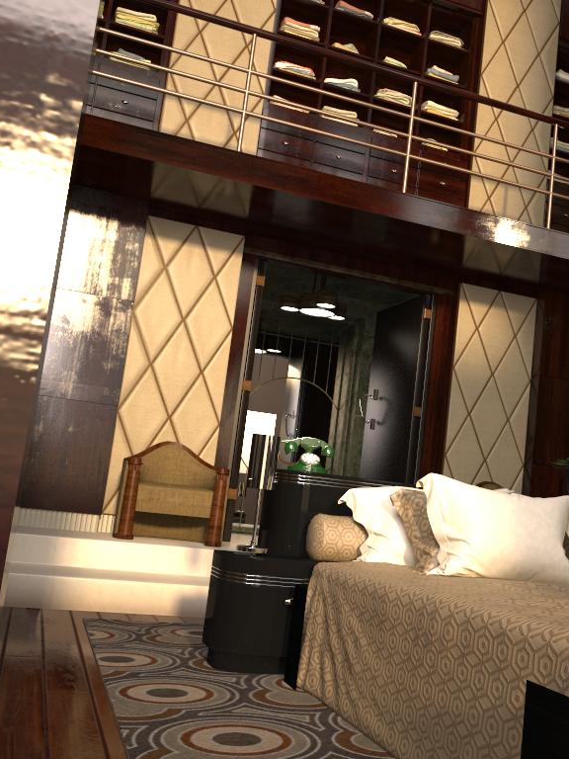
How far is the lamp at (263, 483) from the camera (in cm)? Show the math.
Opposite edges: (265, 435), (251, 554)
Real span ≈ 39.8 cm
Span in pixels = √((265 − 251)² + (554 − 435)²) = 120 px
Focal length ≈ 880 px
Distance from the camera = focal length × real span / span in pixels = 880 × 39.8 / 120 = 291.9 cm
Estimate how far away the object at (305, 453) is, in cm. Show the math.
Opposite edges: (284, 450), (333, 450)
Real span ≈ 18.2 cm
Span in pixels = 333 − 284 = 49 px
Distance from the camera = focal length × real span / span in pixels = 880 × 18.2 / 49 = 326.9 cm
